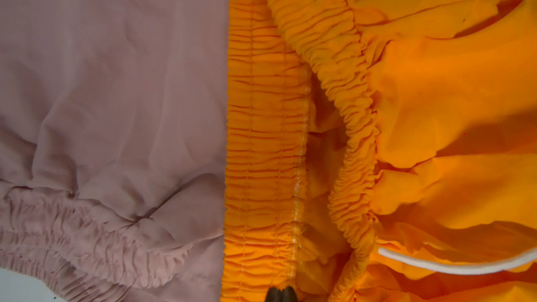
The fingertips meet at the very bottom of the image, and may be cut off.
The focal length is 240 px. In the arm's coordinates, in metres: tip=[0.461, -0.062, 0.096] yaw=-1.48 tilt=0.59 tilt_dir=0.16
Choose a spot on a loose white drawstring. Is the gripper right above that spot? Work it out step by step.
Loose white drawstring: pixel (490, 267)
Going straight down, the gripper lands at: (279, 266)
Gap right in the picture ~ 0.119 m
Gap up in the picture ~ -0.001 m
Picture right, in the arm's axes = (cos(yaw), sin(yaw)) = (cos(-1.48), sin(-1.48)) = (0.091, -0.996)
Picture up, in the arm's axes = (-sin(yaw), cos(yaw)) = (0.996, 0.091)
Move = gap right * picture right + gap up * picture up = 0.119 * (0.091, -0.996) + (-0.001) * (0.996, 0.091) = (0.010, -0.119) m
New position = tip + move = (0.461, -0.062) + (0.010, -0.119) = (0.471, -0.181) m
Distance to move = sqrt(0.010**2 + (-0.119)**2) = 0.119 m
Lined up (within 0.02 m)? 0.119 >= 0.02, so no
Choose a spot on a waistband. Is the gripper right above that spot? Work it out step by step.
Waistband: pixel (263, 139)
Going straight down, the gripper lands at: (279, 266)
Gap right in the picture ~ -0.007 m
Gap up in the picture ~ 0.065 m
Picture right, in the arm's axes = (cos(yaw), sin(yaw)) = (cos(-1.48), sin(-1.48)) = (0.091, -0.996)
Picture up, in the arm's axes = (-sin(yaw), cos(yaw)) = (0.996, 0.091)
Move = gap right * picture right + gap up * picture up = -0.007 * (0.091, -0.996) + 0.065 * (0.996, 0.091) = (0.064, 0.013) m
New position = tip + move = (0.461, -0.062) + (0.064, 0.013) = (0.525, -0.049) m
Distance to move = sqrt(0.064**2 + 0.013**2) = 0.065 m
Lined up (within 0.02 m)? 0.065 >= 0.02, so no
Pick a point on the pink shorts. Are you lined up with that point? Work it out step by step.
Pink shorts: pixel (87, 102)
Going straight down, the gripper lands at: (279, 266)
Gap right in the picture ~ -0.118 m
Gap up in the picture ~ 0.091 m
Picture right, in the arm's axes = (cos(yaw), sin(yaw)) = (cos(-1.48), sin(-1.48)) = (0.091, -0.996)
Picture up, in the arm's axes = (-sin(yaw), cos(yaw)) = (0.996, 0.091)
Move = gap right * picture right + gap up * picture up = -0.118 * (0.091, -0.996) + 0.091 * (0.996, 0.091) = (0.080, 0.126) m
New position = tip + move = (0.461, -0.062) + (0.080, 0.126) = (0.541, 0.064) m
Distance to move = sqrt(0.080**2 + 0.126**2) = 0.149 m
Lined up (within 0.02 m)? 0.149 >= 0.02, so no
